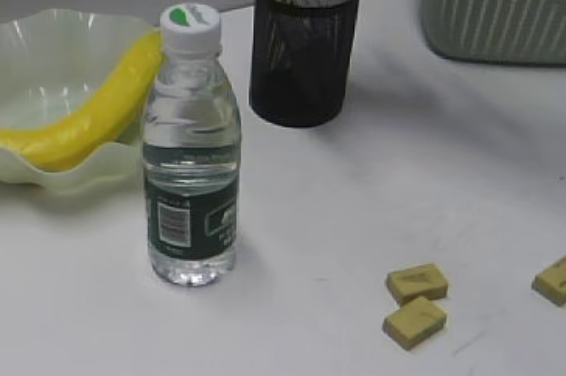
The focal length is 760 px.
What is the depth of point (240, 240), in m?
0.525
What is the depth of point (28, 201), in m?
0.557
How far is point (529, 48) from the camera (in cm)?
65.5
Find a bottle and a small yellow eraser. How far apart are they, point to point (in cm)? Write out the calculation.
Bottle: pixel (190, 137), depth ~ 41.6 cm
Small yellow eraser: pixel (419, 319), depth ~ 45.7 cm
Difference across the image ~ 17.0 cm
Depth difference = 45.7 - 41.6 = 4.1 cm
Straight-line distance = sqrt(difference across the image**2 + depth difference**2) = sqrt(17.0**2 + 4.1**2) = 17.5 cm
